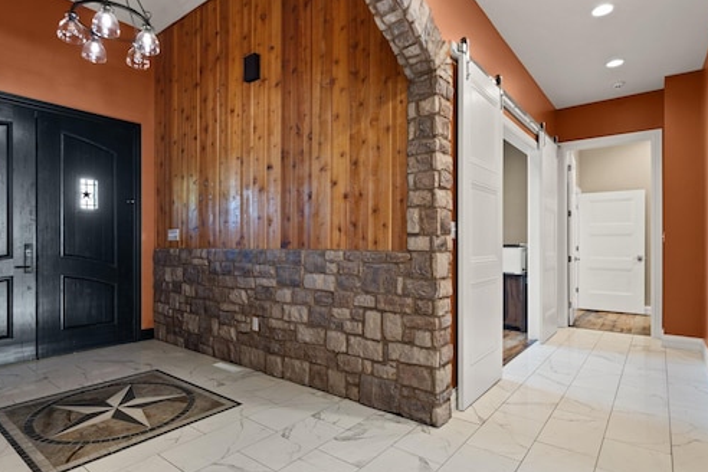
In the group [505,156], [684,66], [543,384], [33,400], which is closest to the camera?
[33,400]

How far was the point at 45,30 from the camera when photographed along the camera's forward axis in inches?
152

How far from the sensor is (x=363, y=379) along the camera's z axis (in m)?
2.76

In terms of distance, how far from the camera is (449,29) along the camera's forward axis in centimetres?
296

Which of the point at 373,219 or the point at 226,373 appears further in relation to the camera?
the point at 226,373

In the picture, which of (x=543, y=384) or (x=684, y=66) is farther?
(x=684, y=66)

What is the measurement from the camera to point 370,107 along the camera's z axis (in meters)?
2.83

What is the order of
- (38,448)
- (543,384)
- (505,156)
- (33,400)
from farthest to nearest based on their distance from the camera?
(505,156) → (543,384) → (33,400) → (38,448)

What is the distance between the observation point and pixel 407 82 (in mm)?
2676

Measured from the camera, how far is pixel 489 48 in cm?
370

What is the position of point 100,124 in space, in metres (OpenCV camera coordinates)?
(-2.65, -1.16, 4.20)

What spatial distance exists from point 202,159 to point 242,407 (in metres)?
2.49

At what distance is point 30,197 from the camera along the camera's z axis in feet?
12.0

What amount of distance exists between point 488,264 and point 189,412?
2.32 meters

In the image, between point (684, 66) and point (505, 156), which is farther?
point (505, 156)

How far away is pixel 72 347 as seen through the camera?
3890 mm

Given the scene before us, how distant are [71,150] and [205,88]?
1.47 meters

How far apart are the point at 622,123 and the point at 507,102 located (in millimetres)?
2681

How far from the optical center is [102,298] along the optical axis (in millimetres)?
4148

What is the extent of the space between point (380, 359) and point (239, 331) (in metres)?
1.49

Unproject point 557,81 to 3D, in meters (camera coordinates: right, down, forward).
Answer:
(2.33, -1.77, 5.04)

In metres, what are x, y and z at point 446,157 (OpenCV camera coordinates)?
(0.57, -0.48, 2.65)

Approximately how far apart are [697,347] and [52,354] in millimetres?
6646
